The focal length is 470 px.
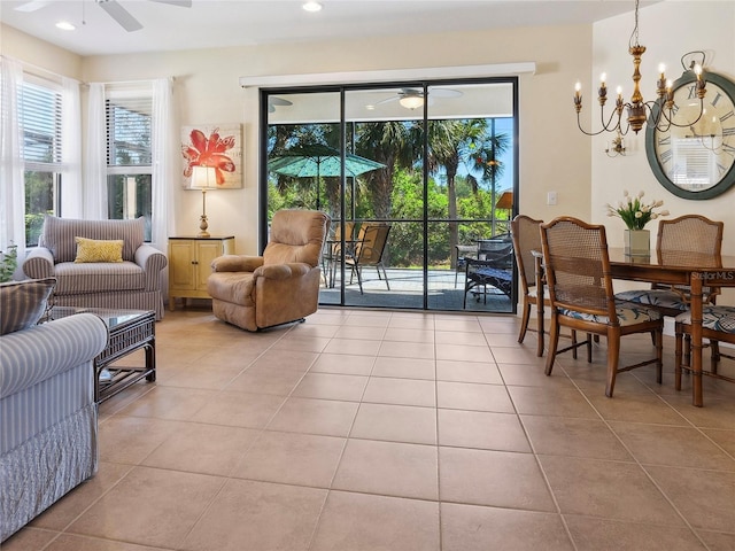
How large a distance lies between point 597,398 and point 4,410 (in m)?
2.54

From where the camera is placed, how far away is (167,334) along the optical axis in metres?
3.92

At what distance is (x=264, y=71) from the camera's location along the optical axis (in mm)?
5016

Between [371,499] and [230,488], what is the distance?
1.61 feet

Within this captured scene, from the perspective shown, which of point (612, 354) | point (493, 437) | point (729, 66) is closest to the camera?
point (493, 437)

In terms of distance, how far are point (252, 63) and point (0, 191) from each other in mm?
2701

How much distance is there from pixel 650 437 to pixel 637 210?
164 cm

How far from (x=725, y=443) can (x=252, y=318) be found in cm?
314

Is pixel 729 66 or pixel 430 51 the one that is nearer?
pixel 729 66

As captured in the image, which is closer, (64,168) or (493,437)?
(493,437)

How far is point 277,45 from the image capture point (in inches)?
196

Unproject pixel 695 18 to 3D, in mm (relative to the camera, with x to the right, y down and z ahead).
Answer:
(2607, -2041, 3775)

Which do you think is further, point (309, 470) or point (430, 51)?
point (430, 51)

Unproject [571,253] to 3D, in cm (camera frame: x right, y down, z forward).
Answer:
(115, -13, 267)

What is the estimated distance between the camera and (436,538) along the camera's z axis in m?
1.38

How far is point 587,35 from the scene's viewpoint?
442 cm

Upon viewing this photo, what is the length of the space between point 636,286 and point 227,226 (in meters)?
4.12

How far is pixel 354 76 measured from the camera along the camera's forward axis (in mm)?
4805

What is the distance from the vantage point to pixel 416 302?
514cm

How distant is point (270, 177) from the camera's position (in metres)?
5.26

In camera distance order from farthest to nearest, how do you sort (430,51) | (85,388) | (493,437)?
1. (430,51)
2. (493,437)
3. (85,388)

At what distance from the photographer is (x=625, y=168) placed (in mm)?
4258

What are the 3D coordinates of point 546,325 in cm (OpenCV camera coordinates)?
(162, 45, 430)
